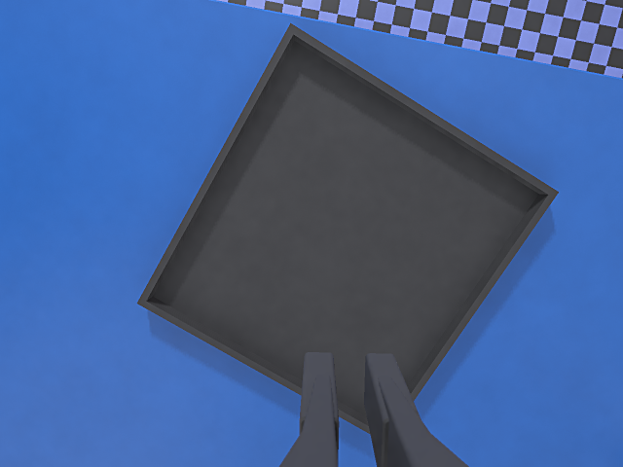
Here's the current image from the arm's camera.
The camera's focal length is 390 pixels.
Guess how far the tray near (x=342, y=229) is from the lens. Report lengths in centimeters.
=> About 36.1 cm
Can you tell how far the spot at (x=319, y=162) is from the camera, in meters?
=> About 0.352 m
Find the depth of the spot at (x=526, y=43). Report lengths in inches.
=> About 37.3 in
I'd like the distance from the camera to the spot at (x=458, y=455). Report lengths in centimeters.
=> About 39.7 cm
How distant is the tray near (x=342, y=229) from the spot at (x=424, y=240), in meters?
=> About 0.078 m
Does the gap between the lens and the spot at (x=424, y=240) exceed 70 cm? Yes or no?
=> No
